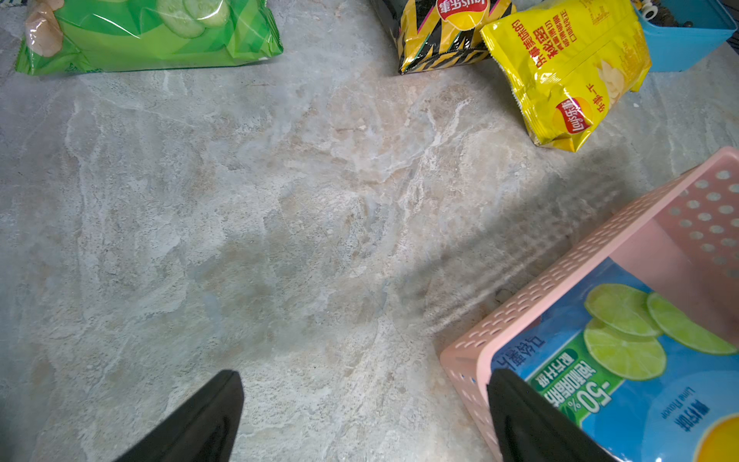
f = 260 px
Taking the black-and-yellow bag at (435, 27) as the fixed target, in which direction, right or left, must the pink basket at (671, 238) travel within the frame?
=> Left.
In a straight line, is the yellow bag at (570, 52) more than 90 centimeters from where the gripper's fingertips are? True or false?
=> False.
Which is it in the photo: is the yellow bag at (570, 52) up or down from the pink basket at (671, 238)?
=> Up.
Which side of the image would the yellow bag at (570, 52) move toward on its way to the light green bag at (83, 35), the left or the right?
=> Left.
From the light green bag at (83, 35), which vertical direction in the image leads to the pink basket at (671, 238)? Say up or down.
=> Down.
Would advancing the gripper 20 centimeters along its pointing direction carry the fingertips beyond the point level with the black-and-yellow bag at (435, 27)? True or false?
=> False.
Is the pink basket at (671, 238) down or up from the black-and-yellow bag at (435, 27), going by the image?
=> Down.
